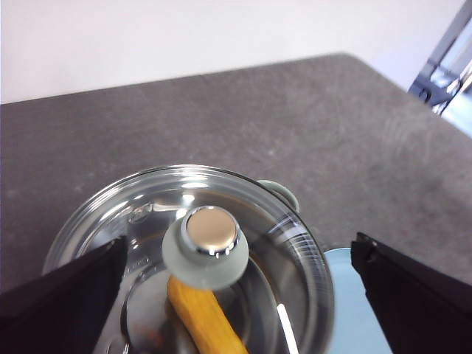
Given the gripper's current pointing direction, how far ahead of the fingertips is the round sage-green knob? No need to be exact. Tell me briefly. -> 99 mm in the pointing direction.
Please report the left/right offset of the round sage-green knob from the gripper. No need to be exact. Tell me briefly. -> Roughly 26 mm left for the round sage-green knob.
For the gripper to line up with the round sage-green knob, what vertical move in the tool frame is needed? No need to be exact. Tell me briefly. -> Moving 63 mm down aligns it.
